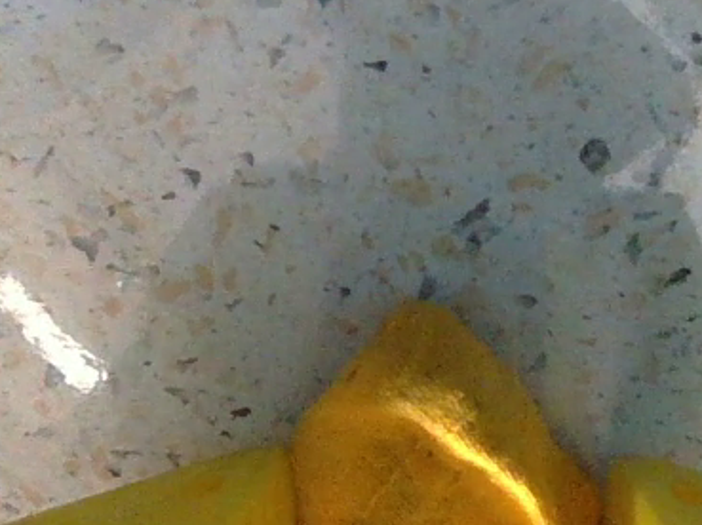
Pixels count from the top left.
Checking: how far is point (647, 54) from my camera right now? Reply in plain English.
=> Relative to the camera, point (647, 54) sits at a depth of 0.074 m.
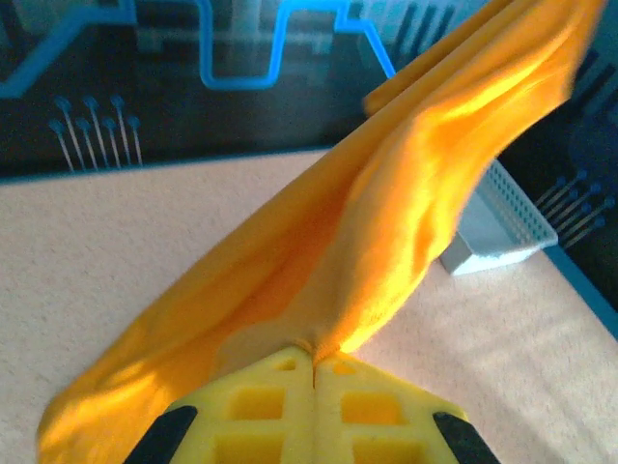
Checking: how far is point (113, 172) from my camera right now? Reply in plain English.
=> Relative to the camera, point (113, 172) sits at a depth of 0.649 m.
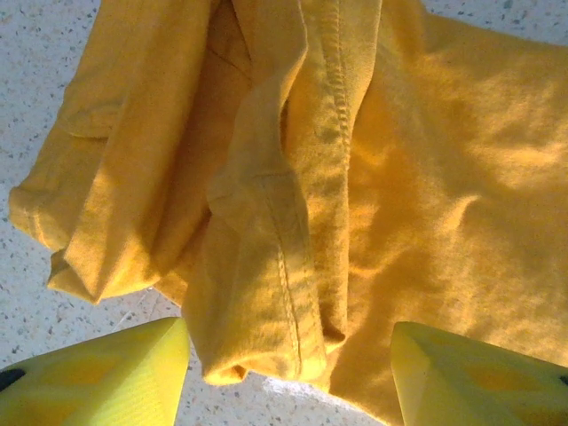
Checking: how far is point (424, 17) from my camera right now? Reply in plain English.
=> Relative to the camera, point (424, 17) sits at a depth of 0.158 m.
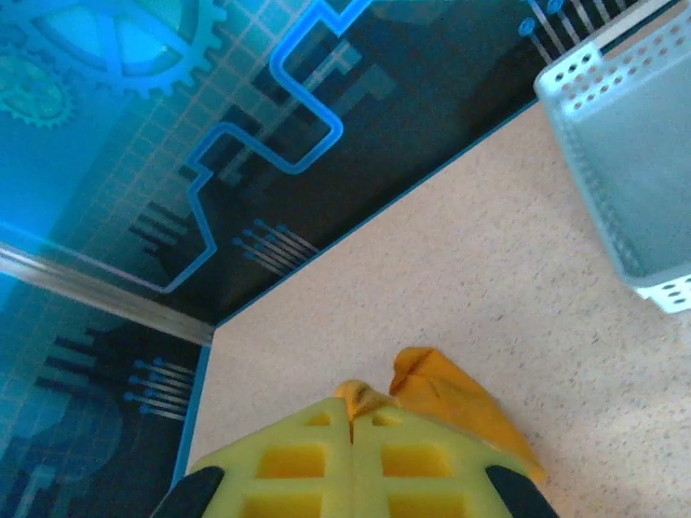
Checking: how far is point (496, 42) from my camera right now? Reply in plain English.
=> Relative to the camera, point (496, 42) sits at a depth of 0.536 m.
